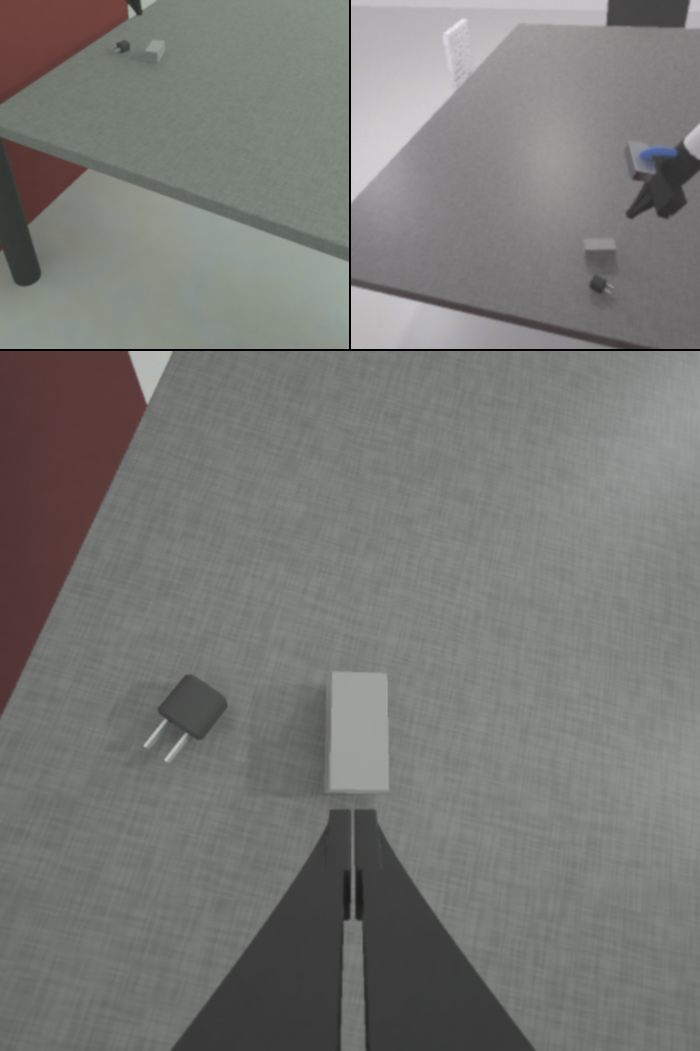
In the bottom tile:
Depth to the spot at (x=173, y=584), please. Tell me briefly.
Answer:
Maybe 26.0cm.
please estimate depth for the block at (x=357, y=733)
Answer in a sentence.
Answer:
I'd say 22.4cm.
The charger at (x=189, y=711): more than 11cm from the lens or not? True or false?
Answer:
True
